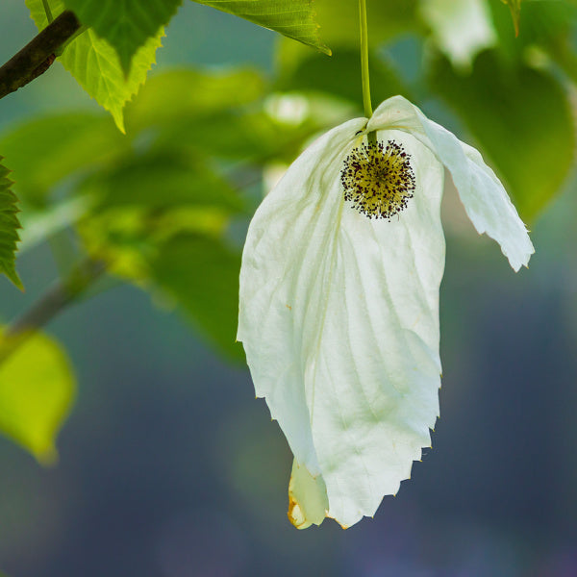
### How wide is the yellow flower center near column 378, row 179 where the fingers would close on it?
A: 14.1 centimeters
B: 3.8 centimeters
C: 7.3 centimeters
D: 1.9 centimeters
D

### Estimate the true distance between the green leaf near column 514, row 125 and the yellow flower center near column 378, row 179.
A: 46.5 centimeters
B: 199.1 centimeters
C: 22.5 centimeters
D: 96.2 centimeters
C

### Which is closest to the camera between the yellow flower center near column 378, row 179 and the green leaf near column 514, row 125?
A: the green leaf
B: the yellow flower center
B

